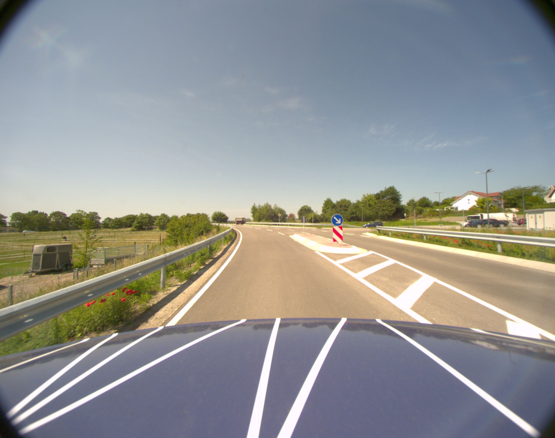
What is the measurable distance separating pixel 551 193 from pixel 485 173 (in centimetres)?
8336

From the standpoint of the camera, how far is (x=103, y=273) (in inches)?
429

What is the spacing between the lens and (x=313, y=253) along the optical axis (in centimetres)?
886

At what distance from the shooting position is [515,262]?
6.81 metres

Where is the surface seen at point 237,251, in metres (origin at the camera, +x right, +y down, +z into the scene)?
(-2.15, 1.59, 10.21)

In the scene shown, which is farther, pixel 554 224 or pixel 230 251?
pixel 554 224

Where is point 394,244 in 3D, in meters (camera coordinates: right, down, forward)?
(7.37, 1.48, 12.42)

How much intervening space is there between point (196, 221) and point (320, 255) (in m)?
23.8

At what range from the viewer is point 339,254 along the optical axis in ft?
28.8

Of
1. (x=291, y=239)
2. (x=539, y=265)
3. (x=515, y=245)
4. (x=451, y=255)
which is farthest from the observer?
(x=291, y=239)

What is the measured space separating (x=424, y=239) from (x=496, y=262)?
199 inches

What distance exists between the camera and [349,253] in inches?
347

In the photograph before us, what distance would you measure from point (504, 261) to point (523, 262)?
2.13ft

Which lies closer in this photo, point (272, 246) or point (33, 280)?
point (272, 246)

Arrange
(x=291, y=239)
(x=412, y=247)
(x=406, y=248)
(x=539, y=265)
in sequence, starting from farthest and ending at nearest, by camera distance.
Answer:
(x=291, y=239), (x=412, y=247), (x=406, y=248), (x=539, y=265)

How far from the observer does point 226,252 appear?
397 inches

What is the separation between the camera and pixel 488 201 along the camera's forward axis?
70.5m

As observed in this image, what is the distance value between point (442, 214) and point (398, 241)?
77118mm

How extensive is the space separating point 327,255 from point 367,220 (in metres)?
72.0

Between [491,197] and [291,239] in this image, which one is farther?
[491,197]

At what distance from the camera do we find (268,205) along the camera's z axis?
66.0 meters

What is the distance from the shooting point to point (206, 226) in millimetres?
27093

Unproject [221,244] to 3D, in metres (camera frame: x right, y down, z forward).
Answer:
(-3.78, 1.59, 12.97)
